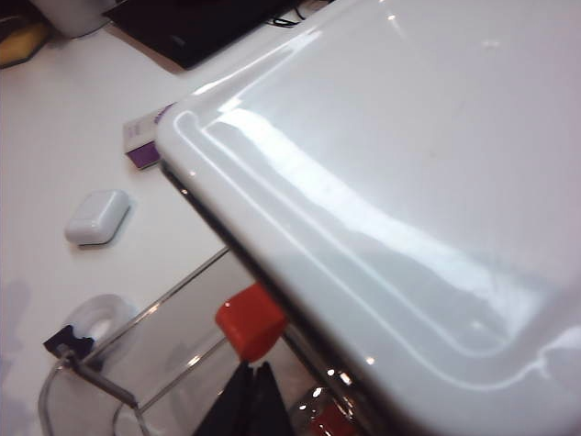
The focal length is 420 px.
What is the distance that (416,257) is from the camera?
0.234 ft

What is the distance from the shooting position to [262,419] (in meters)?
0.079

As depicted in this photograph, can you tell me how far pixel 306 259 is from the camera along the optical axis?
3.12 inches

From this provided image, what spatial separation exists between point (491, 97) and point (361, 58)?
0.042 m

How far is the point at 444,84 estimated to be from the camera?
4.01 inches

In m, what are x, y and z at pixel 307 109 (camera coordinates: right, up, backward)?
(0.004, 0.029, -0.113)

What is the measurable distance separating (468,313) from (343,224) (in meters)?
0.028

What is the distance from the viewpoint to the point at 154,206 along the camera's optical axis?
0.371 meters

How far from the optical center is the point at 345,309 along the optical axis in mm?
69

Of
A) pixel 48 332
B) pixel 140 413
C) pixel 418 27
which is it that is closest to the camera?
pixel 418 27

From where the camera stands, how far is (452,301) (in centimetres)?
6.4

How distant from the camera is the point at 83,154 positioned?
47.4 cm

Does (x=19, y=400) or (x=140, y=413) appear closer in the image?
(x=140, y=413)

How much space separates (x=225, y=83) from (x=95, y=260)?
26.6 cm

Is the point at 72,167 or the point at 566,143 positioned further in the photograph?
the point at 72,167

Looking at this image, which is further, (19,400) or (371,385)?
(19,400)

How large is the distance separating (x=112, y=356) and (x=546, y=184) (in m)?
0.278

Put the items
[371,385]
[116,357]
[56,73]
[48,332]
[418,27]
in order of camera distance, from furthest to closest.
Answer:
[56,73], [48,332], [116,357], [418,27], [371,385]

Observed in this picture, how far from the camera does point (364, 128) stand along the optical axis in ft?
0.328

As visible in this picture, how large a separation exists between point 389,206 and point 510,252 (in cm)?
2.3

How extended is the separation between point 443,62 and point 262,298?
7.7 centimetres

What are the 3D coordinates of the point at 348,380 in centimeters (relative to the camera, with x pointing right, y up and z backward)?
(0.9, -2.6, -6.8)

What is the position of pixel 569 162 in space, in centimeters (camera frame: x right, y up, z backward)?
(5.1, 1.0, -7.7)
